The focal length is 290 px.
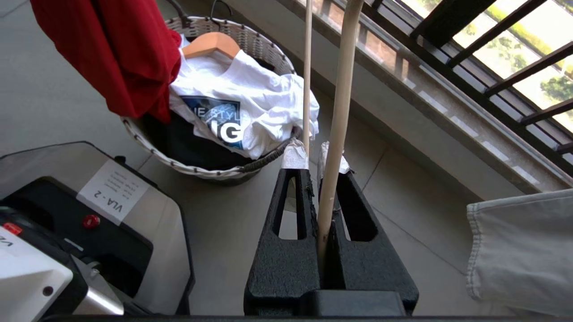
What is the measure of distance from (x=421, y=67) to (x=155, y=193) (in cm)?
76.6

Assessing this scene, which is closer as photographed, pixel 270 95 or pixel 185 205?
pixel 270 95

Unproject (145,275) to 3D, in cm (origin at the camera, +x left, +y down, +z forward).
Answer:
(27.5, 21.9, 55.6)

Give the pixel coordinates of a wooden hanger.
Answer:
(210, 44)

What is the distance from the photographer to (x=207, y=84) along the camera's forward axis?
58.7 centimetres

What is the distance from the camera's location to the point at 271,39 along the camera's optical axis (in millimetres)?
986

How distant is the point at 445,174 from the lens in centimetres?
101.6

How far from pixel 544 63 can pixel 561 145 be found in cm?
29.0

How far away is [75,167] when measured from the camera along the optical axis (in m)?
0.577

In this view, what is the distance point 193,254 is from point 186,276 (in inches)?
9.21

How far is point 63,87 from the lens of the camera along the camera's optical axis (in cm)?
84.6

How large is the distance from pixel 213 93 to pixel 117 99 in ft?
0.579

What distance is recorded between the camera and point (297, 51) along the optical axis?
95.9cm

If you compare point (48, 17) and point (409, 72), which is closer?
point (48, 17)

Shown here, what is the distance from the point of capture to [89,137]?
2.716 feet

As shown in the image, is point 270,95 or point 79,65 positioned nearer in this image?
point 79,65

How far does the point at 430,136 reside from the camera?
911 mm

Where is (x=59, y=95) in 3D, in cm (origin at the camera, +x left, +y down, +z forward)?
(66.7, -19.1, 83.9)
